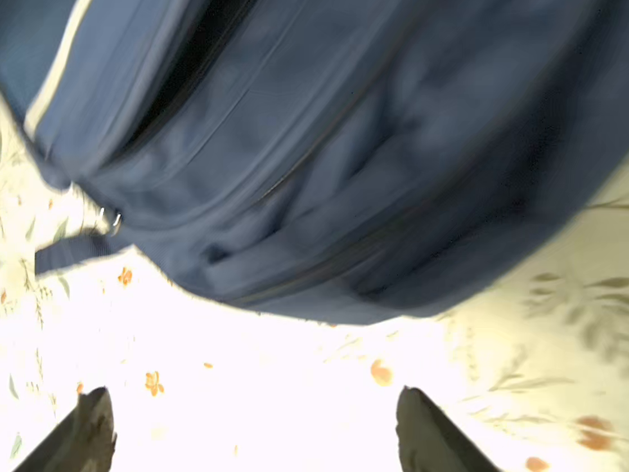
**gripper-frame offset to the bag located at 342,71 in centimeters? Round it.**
3 right, 7 up, 6 forward

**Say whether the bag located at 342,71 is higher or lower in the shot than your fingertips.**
higher

